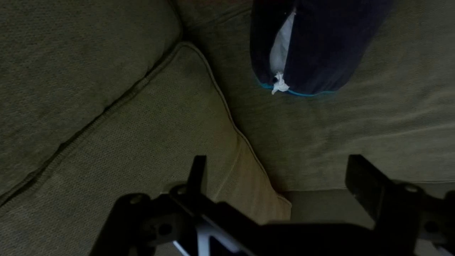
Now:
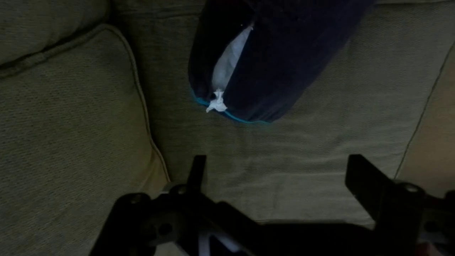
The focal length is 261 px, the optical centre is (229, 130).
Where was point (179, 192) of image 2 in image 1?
on the gripper
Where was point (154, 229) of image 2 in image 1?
on the gripper
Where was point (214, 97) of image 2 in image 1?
[276, 80]
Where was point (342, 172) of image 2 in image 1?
[439, 125]
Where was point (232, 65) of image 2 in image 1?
[286, 49]
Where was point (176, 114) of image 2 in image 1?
[250, 100]
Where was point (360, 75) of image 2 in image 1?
[436, 17]
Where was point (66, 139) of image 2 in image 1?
[173, 136]
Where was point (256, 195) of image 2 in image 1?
[342, 162]
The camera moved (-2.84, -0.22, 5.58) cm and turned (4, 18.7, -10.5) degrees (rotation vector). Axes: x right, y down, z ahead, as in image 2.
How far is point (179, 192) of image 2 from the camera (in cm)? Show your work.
Same point in image 1: it moves with the camera, so can't triangulate
Depth by eye ≈ 11.3 cm
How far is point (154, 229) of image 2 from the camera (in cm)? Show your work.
Same point in image 1: it moves with the camera, so can't triangulate
Depth by eye ≈ 11.2 cm
